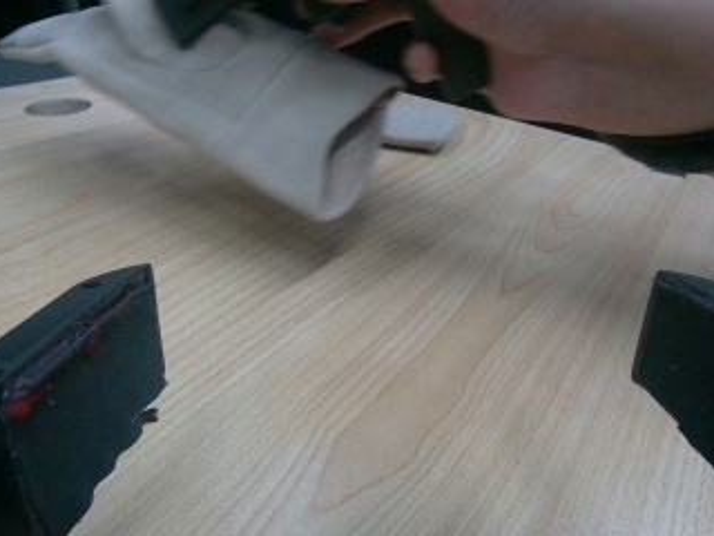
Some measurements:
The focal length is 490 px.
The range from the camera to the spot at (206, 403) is 16.0 centimetres.
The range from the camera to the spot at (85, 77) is 24.1 centimetres.
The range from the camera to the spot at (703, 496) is 14.2 centimetres.
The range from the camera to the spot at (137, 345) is 8.1 centimetres.
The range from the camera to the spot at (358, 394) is 16.7 centimetres.
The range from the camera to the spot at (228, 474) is 13.9 centimetres.
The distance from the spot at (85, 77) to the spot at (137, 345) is 21.8 centimetres.
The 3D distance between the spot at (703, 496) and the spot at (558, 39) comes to 14.9 centimetres.
